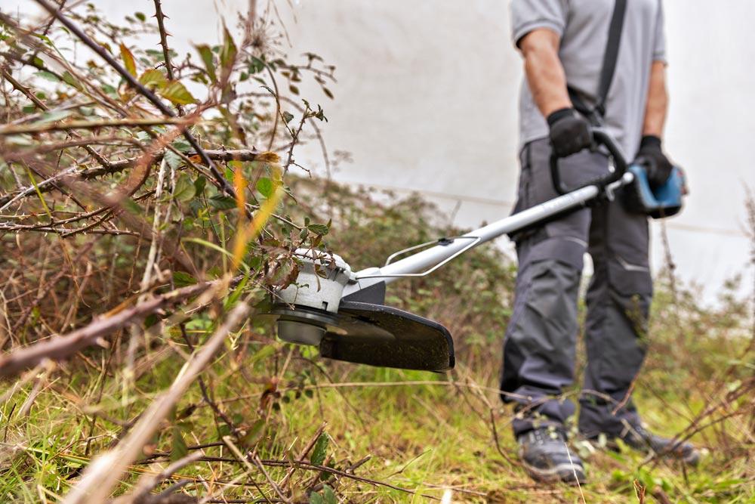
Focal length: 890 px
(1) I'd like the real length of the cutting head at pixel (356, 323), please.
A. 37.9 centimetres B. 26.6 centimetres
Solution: A
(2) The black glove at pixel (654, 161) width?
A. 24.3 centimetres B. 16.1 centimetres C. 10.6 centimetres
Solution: C
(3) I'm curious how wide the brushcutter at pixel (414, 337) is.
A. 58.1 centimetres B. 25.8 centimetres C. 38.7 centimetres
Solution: B
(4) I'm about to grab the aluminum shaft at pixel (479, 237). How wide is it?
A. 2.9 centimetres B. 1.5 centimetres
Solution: A
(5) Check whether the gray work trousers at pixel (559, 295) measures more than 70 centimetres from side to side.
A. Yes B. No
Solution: B
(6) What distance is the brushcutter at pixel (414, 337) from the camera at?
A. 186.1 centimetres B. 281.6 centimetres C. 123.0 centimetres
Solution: A
